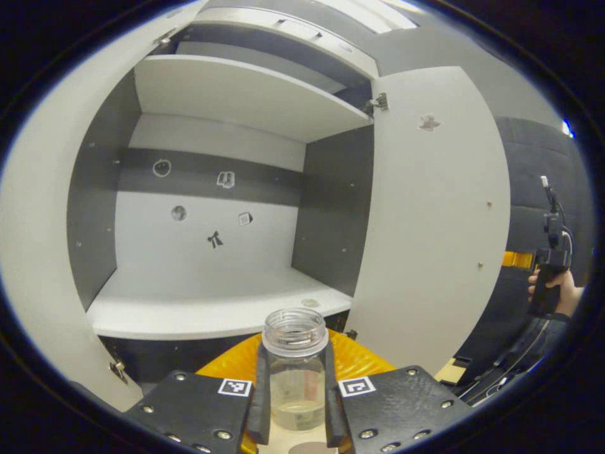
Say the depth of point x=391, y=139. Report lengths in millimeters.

336mm

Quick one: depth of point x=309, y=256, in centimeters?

55cm

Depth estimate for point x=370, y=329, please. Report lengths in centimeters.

33cm

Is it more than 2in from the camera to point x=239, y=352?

Yep

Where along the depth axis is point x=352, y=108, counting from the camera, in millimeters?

349mm

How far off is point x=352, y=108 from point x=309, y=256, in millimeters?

441mm

